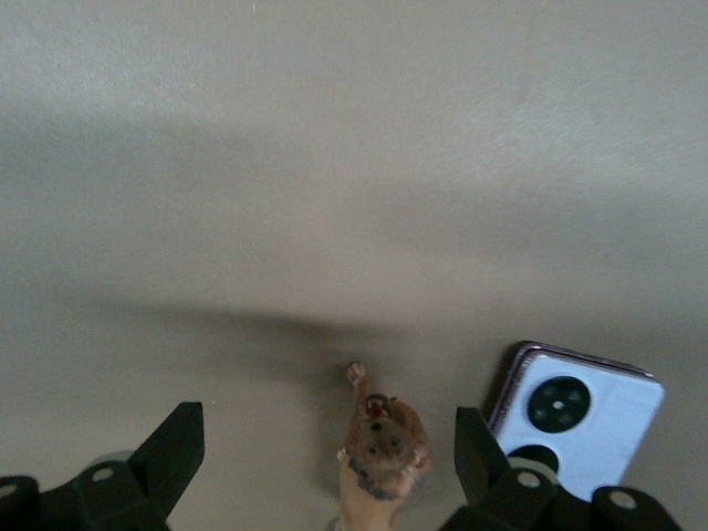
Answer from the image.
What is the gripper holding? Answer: Nothing that can be seen.
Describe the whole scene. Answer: The view looks onto a plain grey-beige surface with soft shadows across it. A brown and tan animal figurine is near the bottom centre, and a pale phone-like object with a round black patch is at the lower right. Two black gripper fingers reach in from the bottom corners.
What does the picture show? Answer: A small brown animal figurine and a light-coloured phone-like object with a round black camera area lie on a plain grey-beige surface, with black gripper fingers at the bottom.
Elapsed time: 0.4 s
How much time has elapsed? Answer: The elapsed time is 0.4 s.
In this image, how far are the gripper's fingertips from the lion statue @ (378, 458)? Round it. Answer: Close to 2 cm.
